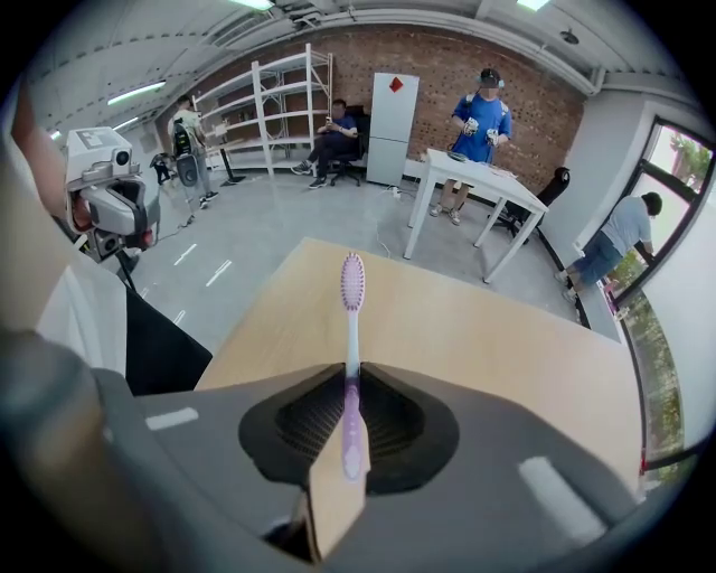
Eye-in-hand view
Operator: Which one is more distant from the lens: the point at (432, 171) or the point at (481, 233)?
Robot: The point at (481, 233).
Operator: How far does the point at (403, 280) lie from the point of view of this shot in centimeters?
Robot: Approximately 24 cm.
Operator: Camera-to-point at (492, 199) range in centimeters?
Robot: Approximately 216 cm.
